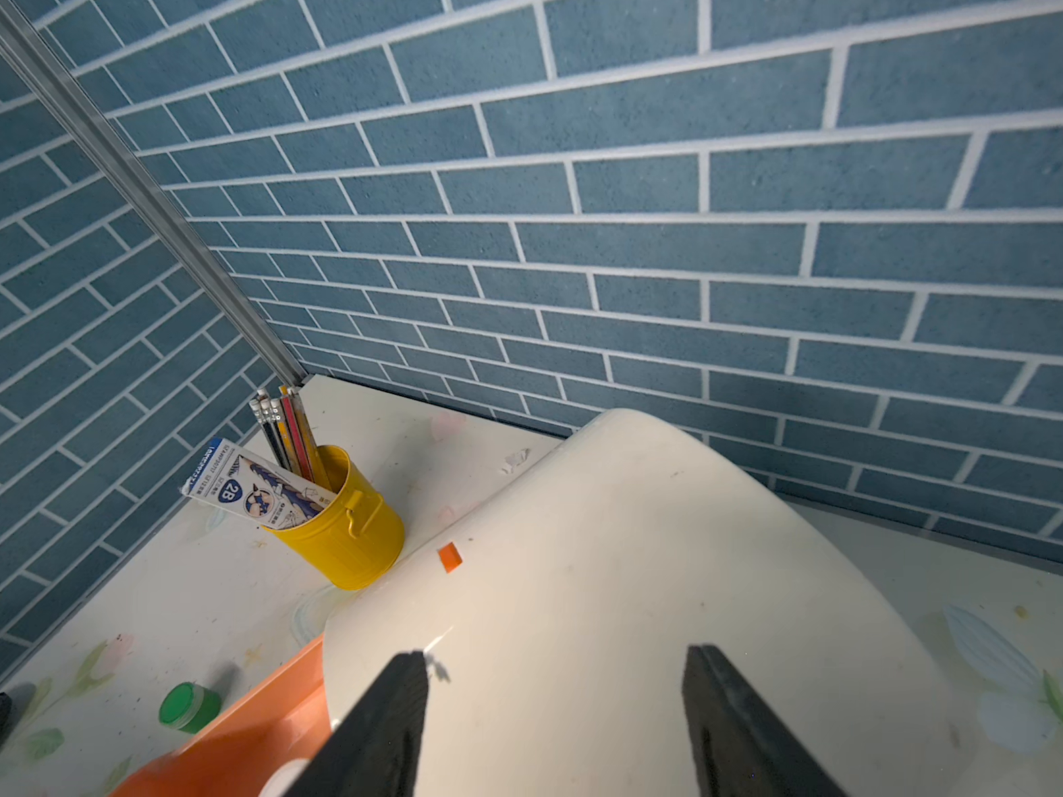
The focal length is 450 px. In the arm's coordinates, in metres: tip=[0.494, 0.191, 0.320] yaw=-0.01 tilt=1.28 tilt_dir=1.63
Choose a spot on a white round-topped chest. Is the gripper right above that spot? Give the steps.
White round-topped chest: pixel (625, 548)
Spot straight below the gripper: (589, 737)
Gap right in the picture ≈ 0.017 m
Gap up in the picture ≈ 0.053 m
Picture right, in the arm's axes = (cos(yaw), sin(yaw)) = (cos(-0.01), sin(-0.01)) = (1.000, -0.010)
Picture up, in the arm's axes = (-sin(yaw), cos(yaw)) = (0.010, 1.000)
Move = gap right * picture right + gap up * picture up = 0.017 * (1.000, -0.010) + 0.053 * (0.010, 1.000) = (0.018, 0.053) m
Target = tip + move = (0.494, 0.191) + (0.018, 0.053) = (0.512, 0.244) m
Length of the move = sqrt(0.018^2 + 0.053^2) = 0.056 m
Lined up (within 0.02 m)? 0.056 >= 0.02, so no
